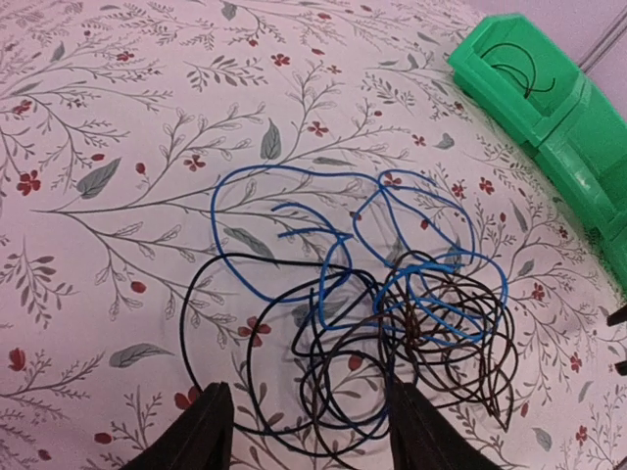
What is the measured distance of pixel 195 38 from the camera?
0.24m

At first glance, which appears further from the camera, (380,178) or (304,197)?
(380,178)

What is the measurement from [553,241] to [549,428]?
6.32 inches

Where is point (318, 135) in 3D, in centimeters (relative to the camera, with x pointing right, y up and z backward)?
(0.6, 6.4, -22.1)

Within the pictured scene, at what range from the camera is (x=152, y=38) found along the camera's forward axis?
22.9 cm

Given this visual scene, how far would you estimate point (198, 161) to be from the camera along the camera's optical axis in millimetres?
190

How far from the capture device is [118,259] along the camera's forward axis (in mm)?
153

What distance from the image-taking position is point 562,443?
0.17 m

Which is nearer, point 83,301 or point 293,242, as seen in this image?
point 83,301

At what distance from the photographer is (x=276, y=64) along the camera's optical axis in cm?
24.5

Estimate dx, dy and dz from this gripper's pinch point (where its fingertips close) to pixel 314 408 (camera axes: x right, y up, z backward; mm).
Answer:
(2, -33, -50)

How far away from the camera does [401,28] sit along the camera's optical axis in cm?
33.2

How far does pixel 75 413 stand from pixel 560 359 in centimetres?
31.6

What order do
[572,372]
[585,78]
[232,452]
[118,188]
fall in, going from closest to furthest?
[232,452], [118,188], [572,372], [585,78]

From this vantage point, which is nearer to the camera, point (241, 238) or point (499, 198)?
point (241, 238)

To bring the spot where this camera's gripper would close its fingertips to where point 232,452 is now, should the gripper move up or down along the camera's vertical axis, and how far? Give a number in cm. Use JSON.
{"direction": "down", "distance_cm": 5.1}

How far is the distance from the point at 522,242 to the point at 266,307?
0.681 feet

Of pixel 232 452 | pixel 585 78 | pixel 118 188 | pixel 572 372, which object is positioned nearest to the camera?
pixel 232 452

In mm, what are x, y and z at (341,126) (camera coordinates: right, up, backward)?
(22, 74, -230)

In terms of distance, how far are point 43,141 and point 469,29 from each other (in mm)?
536

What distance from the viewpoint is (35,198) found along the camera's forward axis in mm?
151

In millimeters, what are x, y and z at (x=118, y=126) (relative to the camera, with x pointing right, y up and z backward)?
(-125, 67, -185)

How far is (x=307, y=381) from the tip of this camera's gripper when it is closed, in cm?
6.3

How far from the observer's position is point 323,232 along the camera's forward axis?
190 mm

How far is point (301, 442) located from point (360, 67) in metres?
0.28

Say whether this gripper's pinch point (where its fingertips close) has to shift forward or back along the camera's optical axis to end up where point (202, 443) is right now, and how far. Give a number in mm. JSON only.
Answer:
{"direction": "back", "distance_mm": 23}

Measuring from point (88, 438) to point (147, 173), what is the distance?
14.6 centimetres
